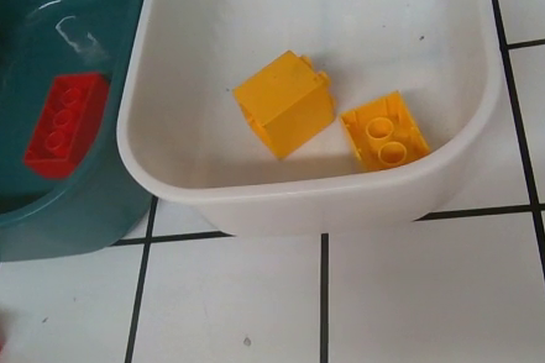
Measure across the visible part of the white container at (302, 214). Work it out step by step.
True size ≈ 16.1 cm
Edges: (125, 91), (499, 91)
Apparent size = 499 - 125 = 374 px
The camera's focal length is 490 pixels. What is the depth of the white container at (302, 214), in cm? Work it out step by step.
Distance from the camera = focal length · true size / apparent size = 490 · 16.1 / 374 = 21.1 cm
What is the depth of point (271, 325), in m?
0.23
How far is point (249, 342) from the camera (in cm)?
23.2
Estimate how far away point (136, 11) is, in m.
0.25
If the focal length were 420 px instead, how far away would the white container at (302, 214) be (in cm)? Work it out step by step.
Distance from the camera = focal length · true size / apparent size = 420 · 16.1 / 374 = 18.1 cm
